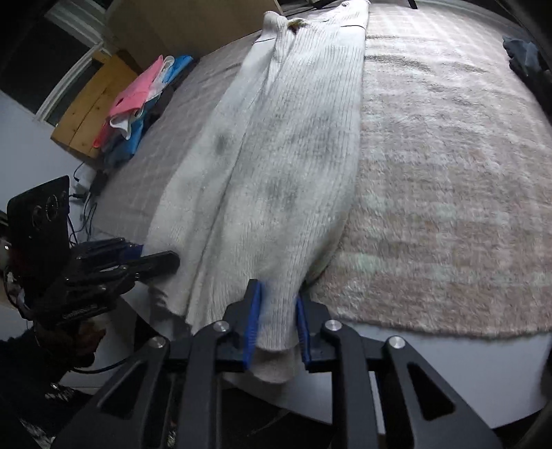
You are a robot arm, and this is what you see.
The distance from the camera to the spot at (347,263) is 0.157 m.
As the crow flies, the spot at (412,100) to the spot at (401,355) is 0.237 m.
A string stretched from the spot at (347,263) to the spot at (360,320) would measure 0.046 m.
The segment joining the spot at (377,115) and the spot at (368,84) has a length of 0.055 m.
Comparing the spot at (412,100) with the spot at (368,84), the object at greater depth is the spot at (368,84).
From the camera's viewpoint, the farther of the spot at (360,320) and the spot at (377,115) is the spot at (377,115).
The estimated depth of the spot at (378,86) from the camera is 0.184 m.
